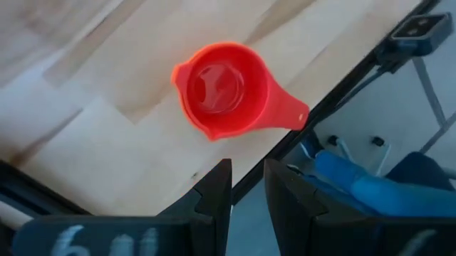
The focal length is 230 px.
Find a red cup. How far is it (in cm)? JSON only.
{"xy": [236, 102], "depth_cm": 24.9}
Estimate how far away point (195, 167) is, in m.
0.273
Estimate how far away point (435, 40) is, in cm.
26.3
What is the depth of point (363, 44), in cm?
29.9
